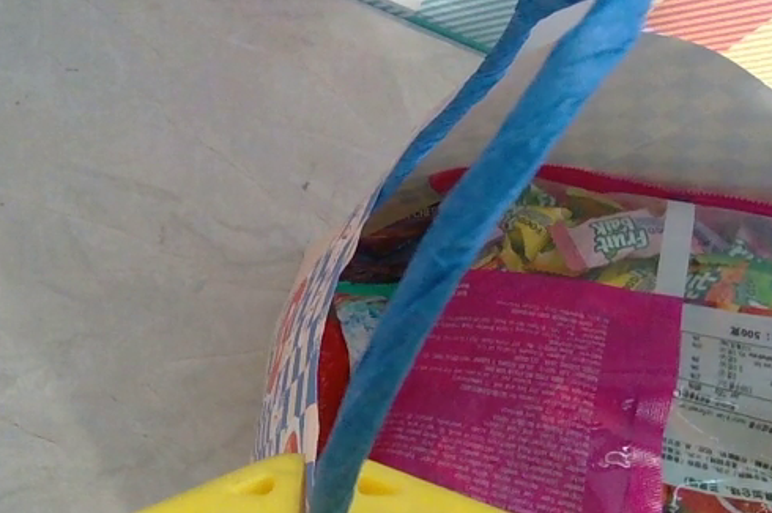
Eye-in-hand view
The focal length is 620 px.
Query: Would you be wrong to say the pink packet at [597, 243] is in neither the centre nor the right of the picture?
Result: yes
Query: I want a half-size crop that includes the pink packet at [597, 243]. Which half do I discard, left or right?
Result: left
